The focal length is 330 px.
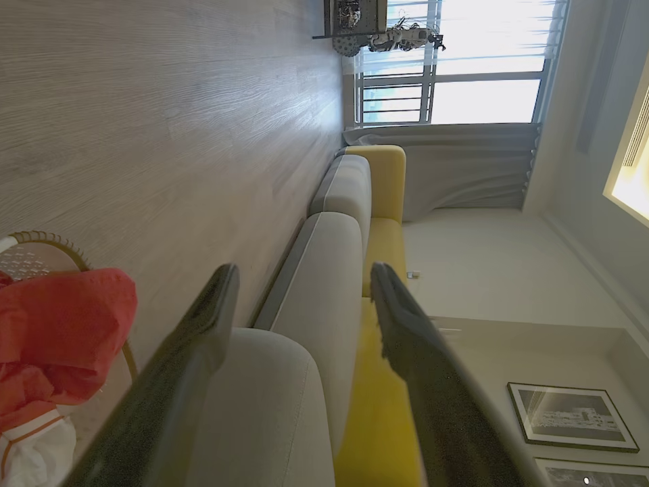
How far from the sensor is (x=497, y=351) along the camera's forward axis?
8.380 ft

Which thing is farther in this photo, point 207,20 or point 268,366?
point 207,20

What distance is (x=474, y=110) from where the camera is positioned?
377.2 cm

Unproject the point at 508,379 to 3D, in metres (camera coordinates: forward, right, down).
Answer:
(2.341, 1.276, 0.951)

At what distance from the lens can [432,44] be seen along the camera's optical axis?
121.23 inches

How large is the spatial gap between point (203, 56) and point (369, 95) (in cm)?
331.5

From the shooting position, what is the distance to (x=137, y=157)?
626mm

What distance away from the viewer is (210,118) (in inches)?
35.24

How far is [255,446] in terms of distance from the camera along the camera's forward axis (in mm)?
546

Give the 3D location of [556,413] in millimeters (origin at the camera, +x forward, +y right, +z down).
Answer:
(2117, 1467, 1081)

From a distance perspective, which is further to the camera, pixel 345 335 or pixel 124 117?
pixel 345 335

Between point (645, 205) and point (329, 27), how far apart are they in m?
2.873

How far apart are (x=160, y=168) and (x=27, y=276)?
1.326 feet

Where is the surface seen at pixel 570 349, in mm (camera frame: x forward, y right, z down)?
(2487, 1832, 789)

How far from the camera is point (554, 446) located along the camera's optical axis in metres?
1.942

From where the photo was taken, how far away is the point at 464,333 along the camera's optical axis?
8.277 ft

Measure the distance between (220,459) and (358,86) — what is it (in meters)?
3.853

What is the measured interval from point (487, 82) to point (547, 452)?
3491 millimetres

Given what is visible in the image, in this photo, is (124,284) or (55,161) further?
(55,161)

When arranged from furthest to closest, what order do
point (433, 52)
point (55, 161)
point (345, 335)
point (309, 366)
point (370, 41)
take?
1. point (433, 52)
2. point (370, 41)
3. point (345, 335)
4. point (309, 366)
5. point (55, 161)

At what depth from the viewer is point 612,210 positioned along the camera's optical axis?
116.05 inches

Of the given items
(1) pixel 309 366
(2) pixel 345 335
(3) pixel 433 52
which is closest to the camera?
(1) pixel 309 366

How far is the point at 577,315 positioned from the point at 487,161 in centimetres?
196.5
